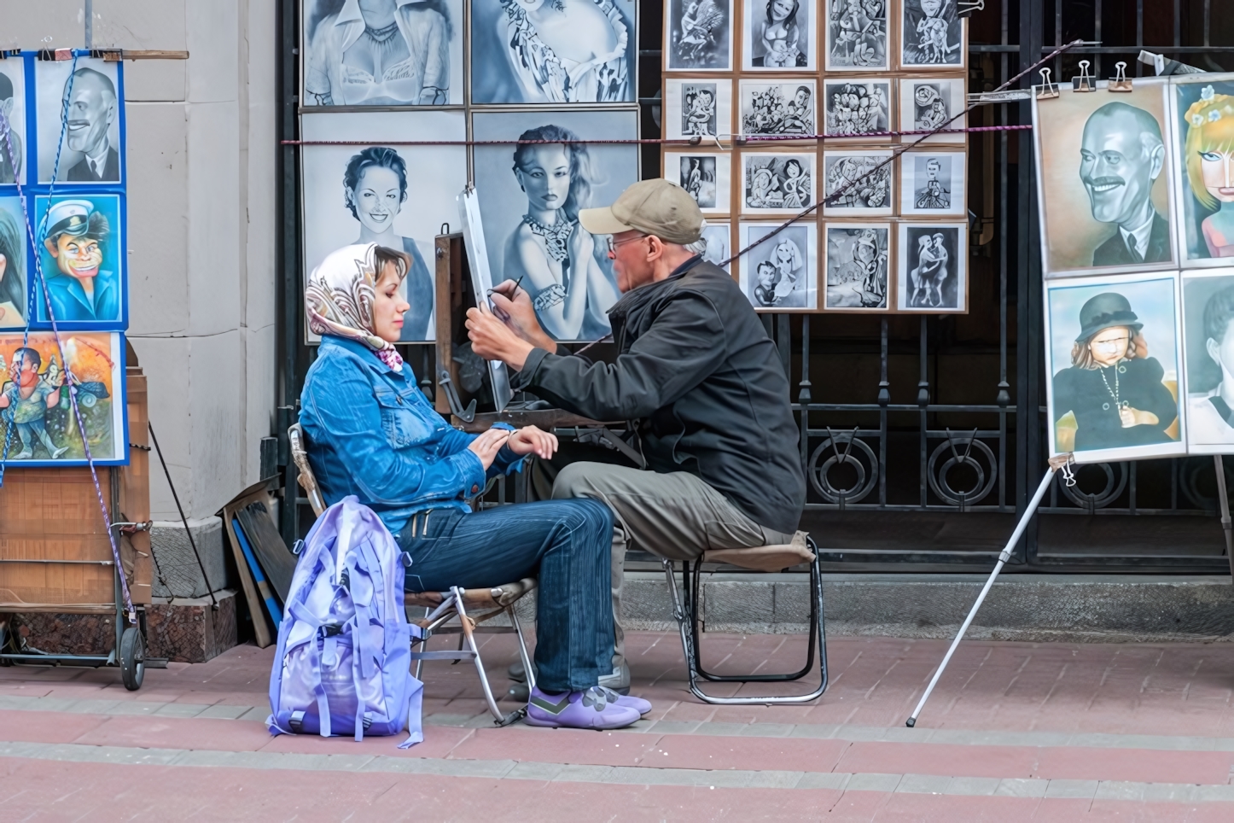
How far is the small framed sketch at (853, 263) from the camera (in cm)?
1273.4
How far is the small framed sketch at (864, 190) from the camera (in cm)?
1268.0
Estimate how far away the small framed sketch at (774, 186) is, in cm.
1276.6
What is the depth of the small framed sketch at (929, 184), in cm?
1260.2
